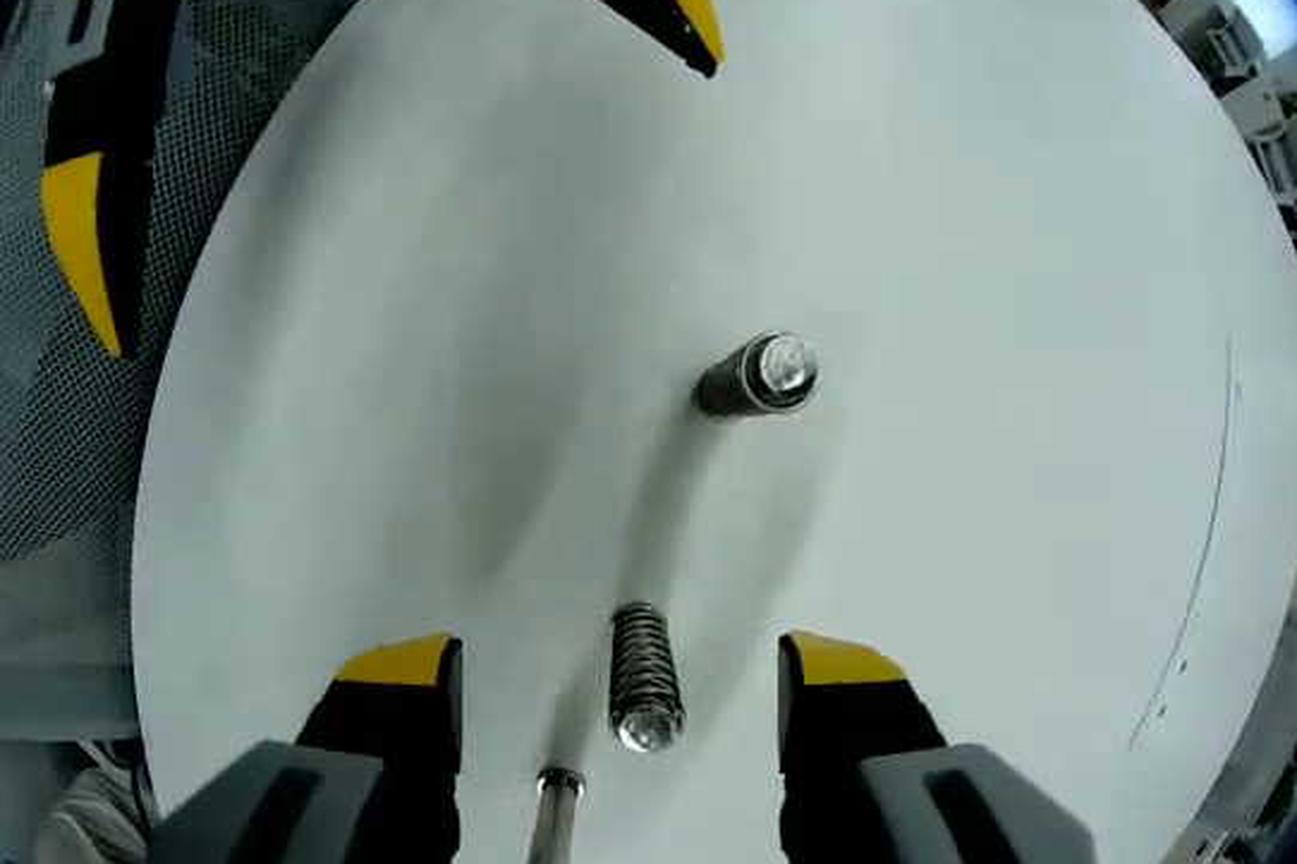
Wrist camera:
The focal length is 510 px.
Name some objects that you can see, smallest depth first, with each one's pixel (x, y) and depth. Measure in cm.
metal cylinder: [644, 700]; 9.1 cm
metal cylinder: [774, 372]; 9.2 cm

